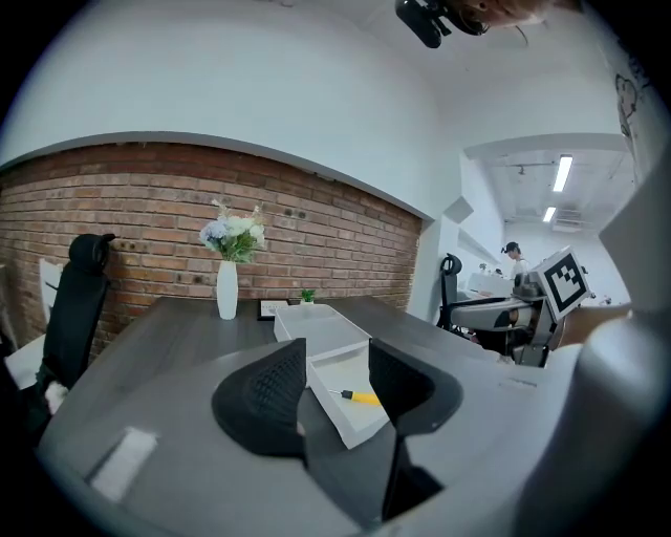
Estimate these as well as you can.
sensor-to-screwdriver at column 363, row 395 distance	10.0 inches
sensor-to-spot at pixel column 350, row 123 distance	25.7 inches
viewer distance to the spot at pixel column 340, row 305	32.4 inches
